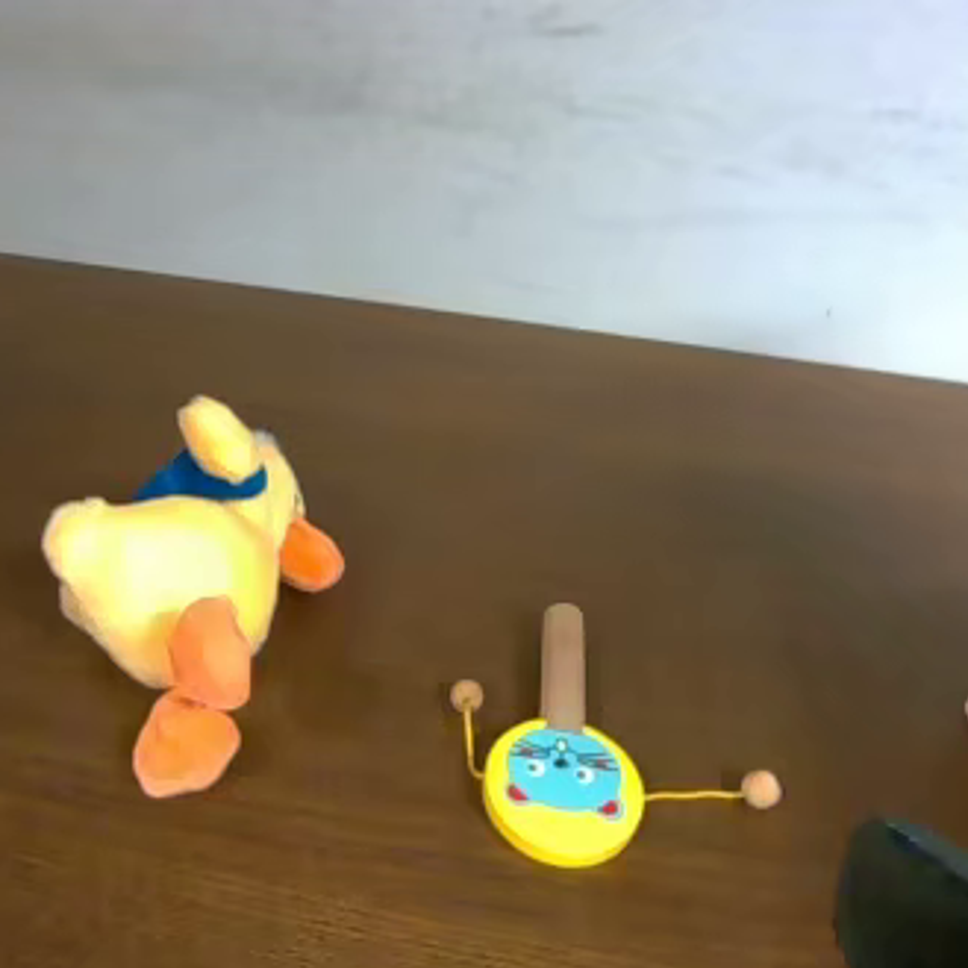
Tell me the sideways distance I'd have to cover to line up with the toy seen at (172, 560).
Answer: Estimate: 71 mm left.
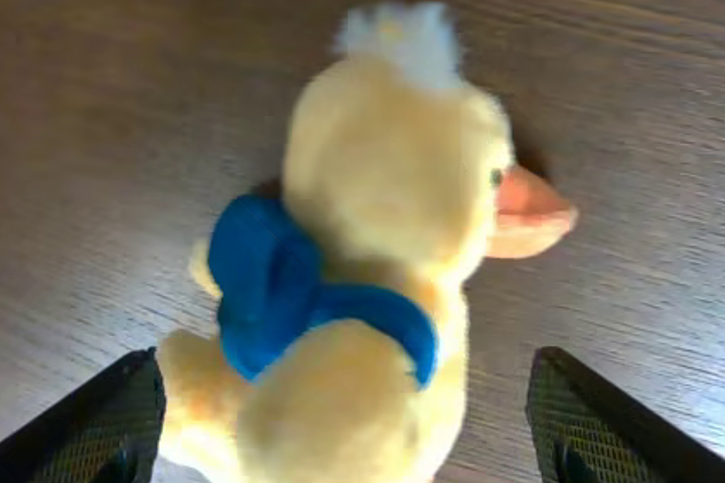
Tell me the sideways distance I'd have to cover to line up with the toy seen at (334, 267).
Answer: Estimate: 2 mm left.
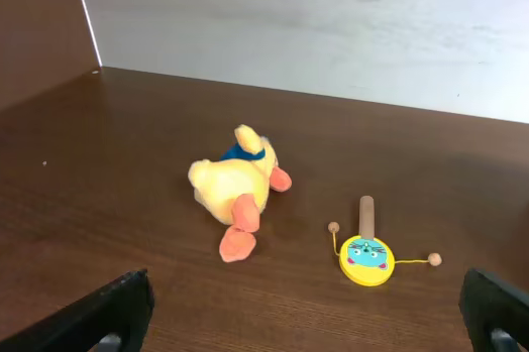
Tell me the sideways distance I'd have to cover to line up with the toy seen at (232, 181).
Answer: Estimate: 71 mm left.
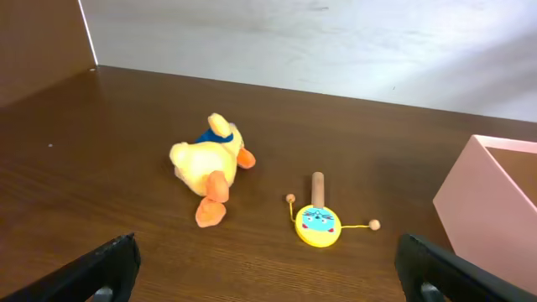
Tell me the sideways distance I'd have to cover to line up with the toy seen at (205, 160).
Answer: Estimate: 71 mm left.
